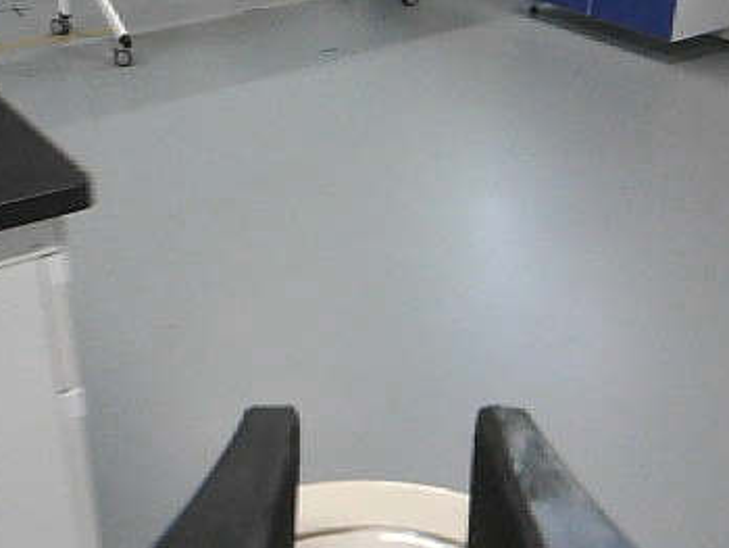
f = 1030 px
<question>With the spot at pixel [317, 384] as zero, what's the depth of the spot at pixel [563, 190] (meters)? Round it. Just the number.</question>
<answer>0.7</answer>
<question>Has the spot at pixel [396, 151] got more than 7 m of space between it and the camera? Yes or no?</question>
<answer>no</answer>
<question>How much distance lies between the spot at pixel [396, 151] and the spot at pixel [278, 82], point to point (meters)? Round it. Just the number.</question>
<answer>0.7</answer>
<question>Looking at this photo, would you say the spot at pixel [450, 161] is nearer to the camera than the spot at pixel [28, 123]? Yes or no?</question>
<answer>no</answer>
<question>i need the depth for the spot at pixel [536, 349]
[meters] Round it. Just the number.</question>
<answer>2.0</answer>
